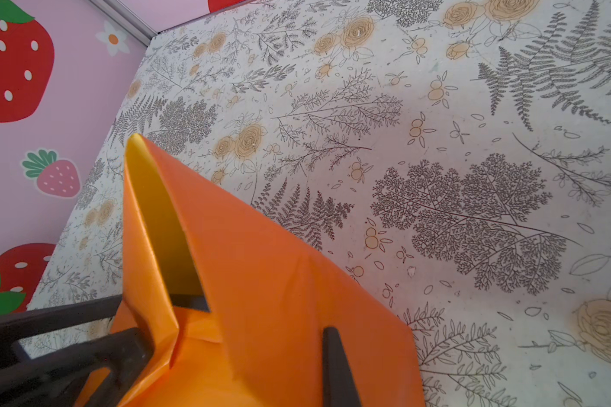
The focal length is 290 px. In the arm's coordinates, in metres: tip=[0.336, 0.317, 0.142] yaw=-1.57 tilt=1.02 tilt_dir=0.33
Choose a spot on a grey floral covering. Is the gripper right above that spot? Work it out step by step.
Grey floral covering: pixel (474, 109)
Going straight down, the gripper lands at: (325, 347)
Offset right in the picture ≈ 0.070 m
Offset up in the picture ≈ 0.161 m
Picture right, in the arm's axes = (cos(yaw), sin(yaw)) = (cos(-1.57), sin(-1.57)) = (0.001, -1.000)
Picture up, in the arm's axes = (-sin(yaw), cos(yaw)) = (1.000, 0.001)
Move = offset right * picture right + offset up * picture up = 0.070 * (0.001, -1.000) + 0.161 * (1.000, 0.001) = (0.161, -0.070) m
Goal = tip + move = (0.336, 0.317) + (0.161, -0.070) = (0.497, 0.247) m
Length of the move = sqrt(0.161^2 + (-0.070)^2) = 0.176 m
Lined up (within 0.02 m)? 0.176 >= 0.02, so no
